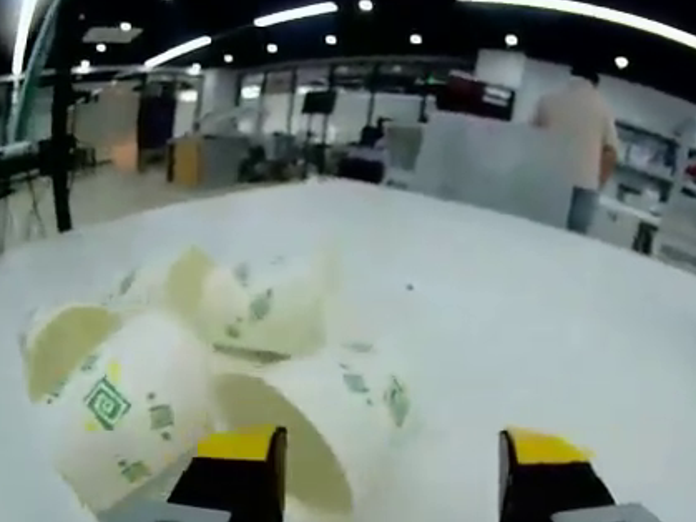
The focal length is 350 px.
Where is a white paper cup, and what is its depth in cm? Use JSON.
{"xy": [264, 308], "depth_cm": 19.4}
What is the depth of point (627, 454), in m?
0.16
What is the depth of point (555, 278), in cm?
45.7
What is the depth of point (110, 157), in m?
4.39
